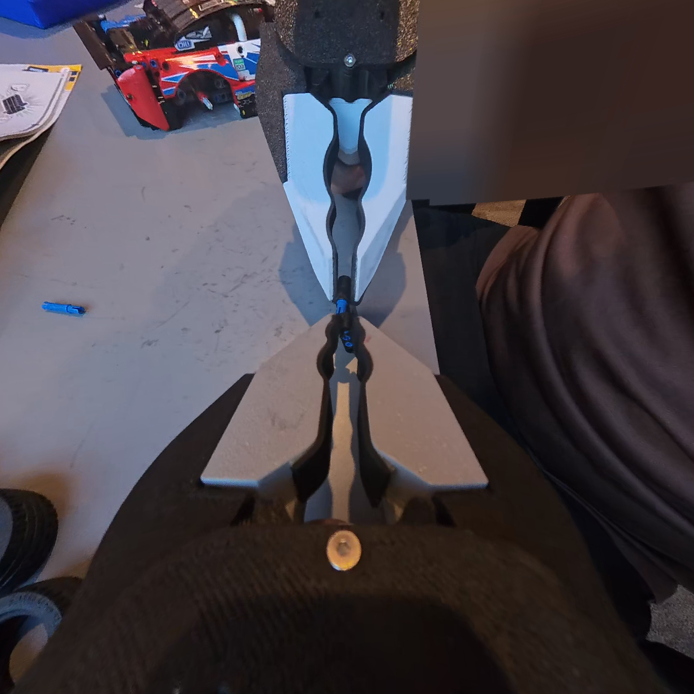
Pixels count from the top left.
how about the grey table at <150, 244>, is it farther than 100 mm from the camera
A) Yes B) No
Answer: A) Yes
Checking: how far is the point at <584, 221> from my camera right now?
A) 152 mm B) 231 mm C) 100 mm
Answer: B) 231 mm
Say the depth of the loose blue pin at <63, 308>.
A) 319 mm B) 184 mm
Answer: B) 184 mm
